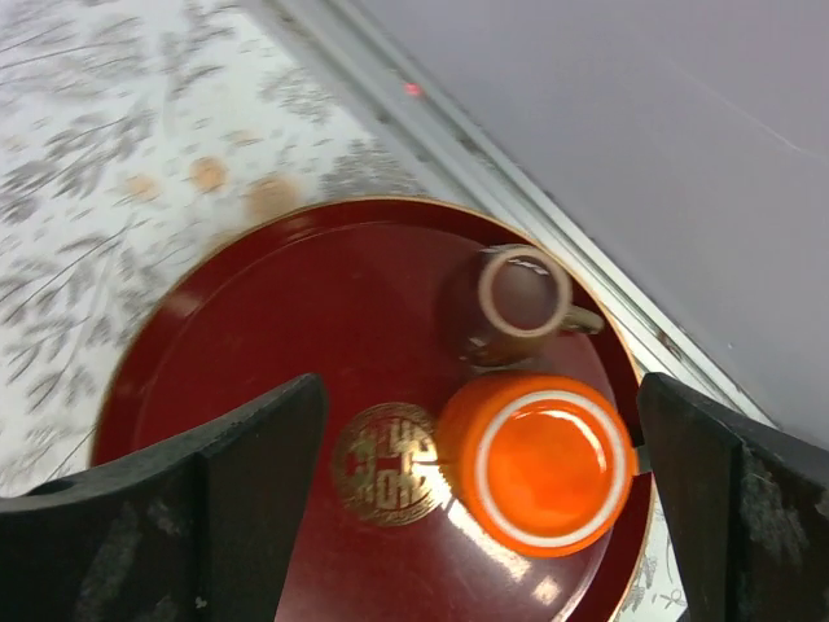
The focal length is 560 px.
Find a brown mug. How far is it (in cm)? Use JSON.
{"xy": [508, 310], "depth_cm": 25.6}
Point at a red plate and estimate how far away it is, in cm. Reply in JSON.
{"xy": [308, 301], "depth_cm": 32.4}
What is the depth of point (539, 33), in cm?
29.1
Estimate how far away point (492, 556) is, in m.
0.33
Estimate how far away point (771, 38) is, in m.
0.21
